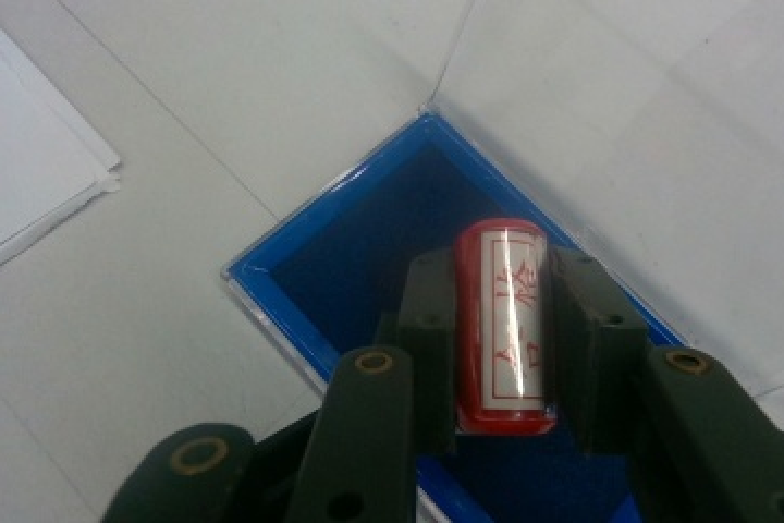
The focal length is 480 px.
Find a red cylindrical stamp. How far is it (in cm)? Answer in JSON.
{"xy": [499, 251], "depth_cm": 9.2}
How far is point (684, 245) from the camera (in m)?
0.170
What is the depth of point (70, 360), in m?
0.141
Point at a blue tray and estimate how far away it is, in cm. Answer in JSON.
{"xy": [319, 275], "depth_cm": 13.9}
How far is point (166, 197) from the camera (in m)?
0.158
